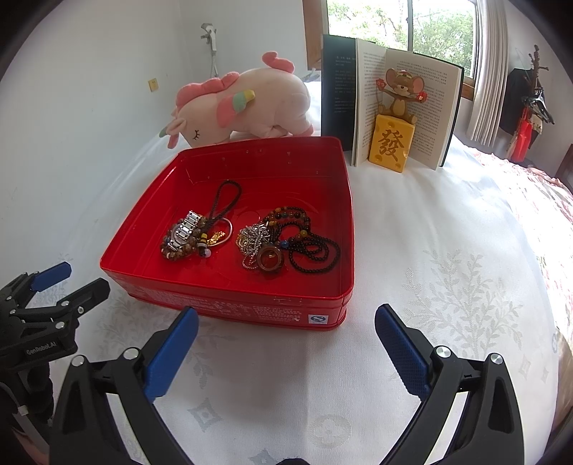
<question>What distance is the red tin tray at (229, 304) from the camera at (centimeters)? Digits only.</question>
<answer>15.9</answer>
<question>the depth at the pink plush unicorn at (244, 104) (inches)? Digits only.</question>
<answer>12.8</answer>
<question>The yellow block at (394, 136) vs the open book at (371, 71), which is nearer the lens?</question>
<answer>open book</answer>
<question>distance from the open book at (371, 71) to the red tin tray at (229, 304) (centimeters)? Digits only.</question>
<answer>35.4</answer>
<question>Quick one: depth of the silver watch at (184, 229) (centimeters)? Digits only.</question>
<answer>25.0</answer>
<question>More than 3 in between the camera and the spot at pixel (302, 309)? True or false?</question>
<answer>True</answer>
